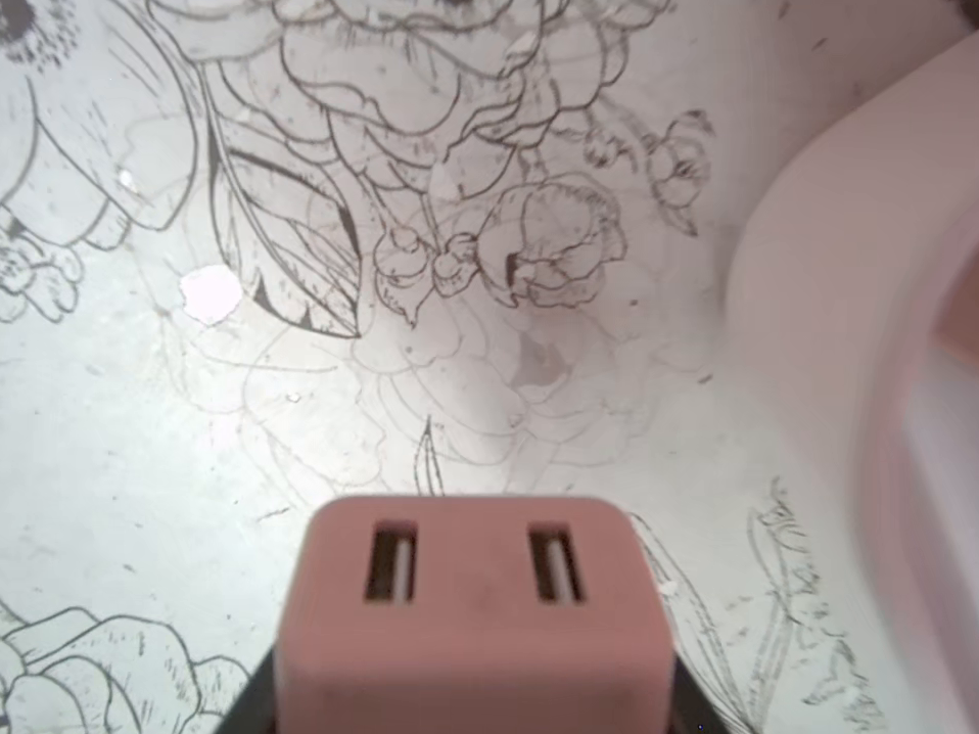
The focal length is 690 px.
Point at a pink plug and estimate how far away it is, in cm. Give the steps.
Position in the image: (474, 655)
Edge pixels: (276, 700), (669, 700)
Span in pixels = 669 - 276 = 393 px
Physical span ≈ 3.9 cm
Depth = focal length · physical span / span in pixels = 690 · 3.9 / 393 = 6.8 cm
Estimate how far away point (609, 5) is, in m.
0.139
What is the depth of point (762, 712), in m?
0.193
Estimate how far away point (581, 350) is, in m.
0.158
